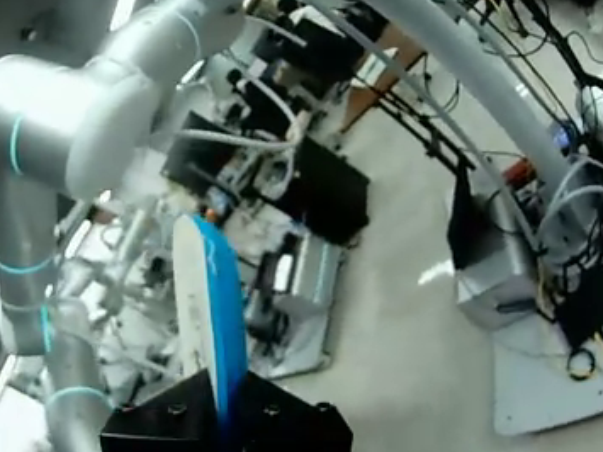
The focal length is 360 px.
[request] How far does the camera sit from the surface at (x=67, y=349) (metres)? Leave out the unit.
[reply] 0.40
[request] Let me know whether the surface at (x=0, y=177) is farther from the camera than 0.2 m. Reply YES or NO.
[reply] YES
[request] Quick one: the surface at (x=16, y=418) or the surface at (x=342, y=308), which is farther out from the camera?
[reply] surface at (x=16, y=418)
